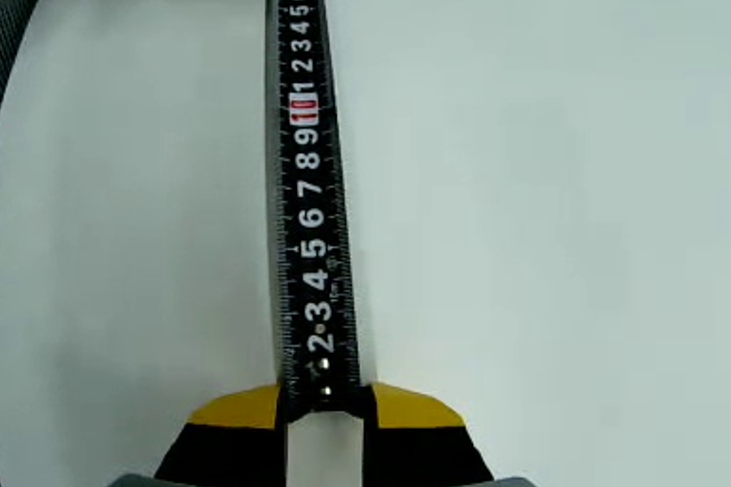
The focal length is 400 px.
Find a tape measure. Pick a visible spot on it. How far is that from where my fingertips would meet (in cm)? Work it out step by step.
Where the fingertips would meet: pixel (337, 372), depth ≈ 12.5 cm
Tape measure: pixel (311, 258), depth ≈ 11.7 cm
Ahead = object depth − fingertip depth = 11.7 − 12.5 = -0.8 cm
Right of the fingertips ≈ -0.8 cm
Down from the fingertips ≈ -4.1 cm
Distance = √(ahead² + right² + down²) = √((-0.8)² + (-0.8)² + (-4.1)²) = 4.3 cm
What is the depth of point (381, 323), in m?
0.130
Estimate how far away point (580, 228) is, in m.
0.137
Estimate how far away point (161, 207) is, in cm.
14.3
